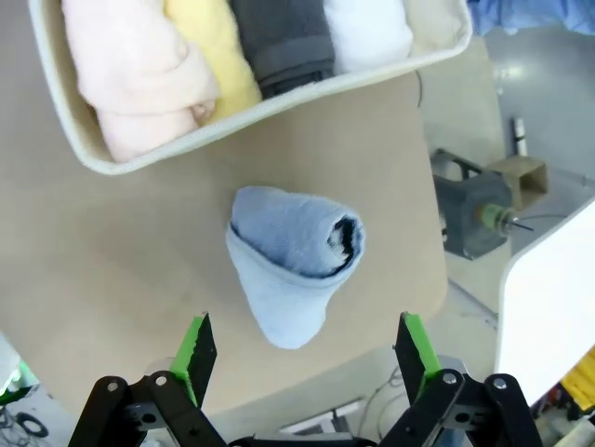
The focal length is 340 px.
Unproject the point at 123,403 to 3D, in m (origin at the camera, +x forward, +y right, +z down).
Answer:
(0.083, -0.053, 0.052)

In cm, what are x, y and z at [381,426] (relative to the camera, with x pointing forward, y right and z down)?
(200.8, 57.3, 134.9)

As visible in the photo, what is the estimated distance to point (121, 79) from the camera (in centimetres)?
16.0

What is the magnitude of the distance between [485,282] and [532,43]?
142.3 cm

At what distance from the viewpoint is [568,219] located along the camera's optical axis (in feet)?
1.73

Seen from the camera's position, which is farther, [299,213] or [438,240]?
[438,240]

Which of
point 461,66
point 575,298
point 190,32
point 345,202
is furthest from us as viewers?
point 461,66

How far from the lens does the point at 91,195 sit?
0.30 metres

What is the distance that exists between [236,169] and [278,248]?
146mm

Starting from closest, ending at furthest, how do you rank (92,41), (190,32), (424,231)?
(92,41) < (190,32) < (424,231)

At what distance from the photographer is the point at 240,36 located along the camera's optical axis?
0.23 m

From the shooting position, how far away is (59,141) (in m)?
0.27

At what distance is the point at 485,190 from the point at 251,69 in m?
1.04

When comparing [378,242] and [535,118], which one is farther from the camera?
[535,118]

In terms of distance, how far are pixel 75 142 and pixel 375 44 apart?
23.5cm

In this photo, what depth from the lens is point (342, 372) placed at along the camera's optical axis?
1.70m

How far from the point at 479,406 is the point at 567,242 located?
0.68m

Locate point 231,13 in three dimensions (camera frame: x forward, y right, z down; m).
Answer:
(0.220, -0.052, -0.168)

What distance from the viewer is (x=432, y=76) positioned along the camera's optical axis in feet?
4.24

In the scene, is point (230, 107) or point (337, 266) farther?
point (230, 107)

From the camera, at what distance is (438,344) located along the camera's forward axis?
1836mm

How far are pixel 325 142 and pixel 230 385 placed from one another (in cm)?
32.7

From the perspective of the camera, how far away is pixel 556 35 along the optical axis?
4.474ft
